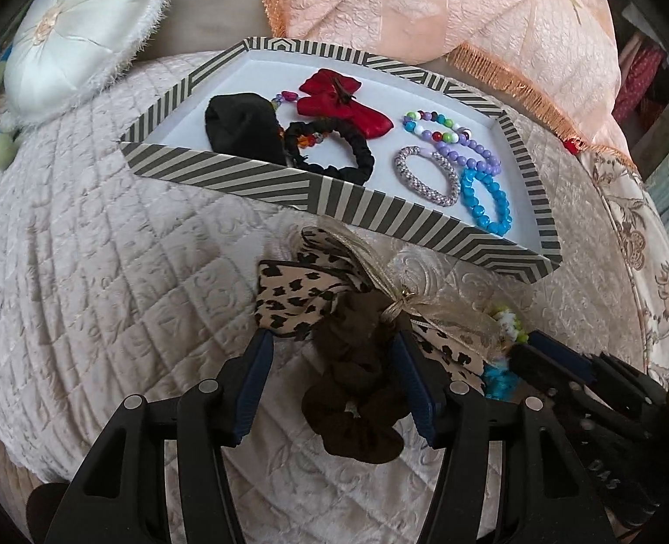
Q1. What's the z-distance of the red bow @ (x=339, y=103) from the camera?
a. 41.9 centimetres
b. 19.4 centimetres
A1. b

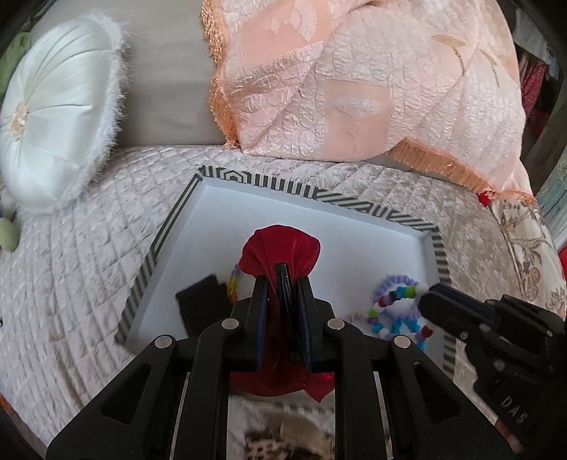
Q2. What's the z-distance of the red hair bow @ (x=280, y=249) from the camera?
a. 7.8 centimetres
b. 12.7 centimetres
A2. b

